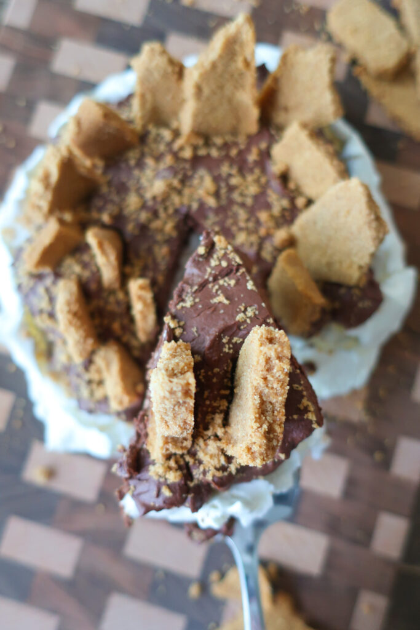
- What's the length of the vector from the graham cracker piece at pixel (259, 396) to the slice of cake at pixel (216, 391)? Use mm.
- 26 millimetres
